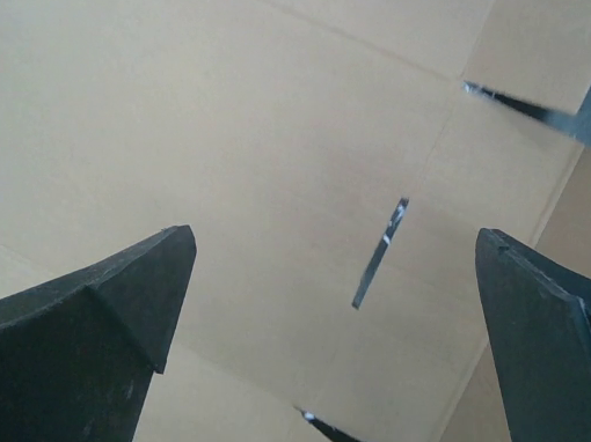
> If this photo were cropped to just its right half, would most of the slit at (401, 204) survive the crop?
Yes
> A hand reaching in from which edge of the photo is less likely to knock the slit at (401, 204), left or right?
Left
